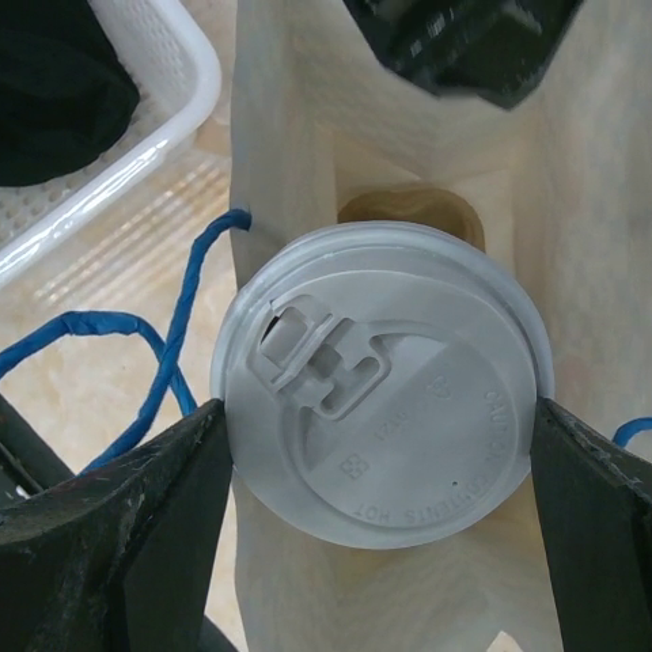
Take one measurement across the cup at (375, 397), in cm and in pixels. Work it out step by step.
True size ≈ 8.1 cm
Edges: (335, 544), (423, 227)
Size in pixels = √((423 - 335)² + (544 - 227)²) = 329 px
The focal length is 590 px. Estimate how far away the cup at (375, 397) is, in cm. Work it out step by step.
Depth = focal length · true size / size in pixels = 590 · 8.1 / 329 = 14.5 cm
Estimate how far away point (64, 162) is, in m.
0.404
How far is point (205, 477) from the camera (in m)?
0.116
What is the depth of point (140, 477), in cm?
9.1
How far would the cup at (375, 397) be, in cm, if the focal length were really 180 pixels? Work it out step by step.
Depth = focal length · true size / size in pixels = 180 · 8.1 / 329 = 4.4 cm
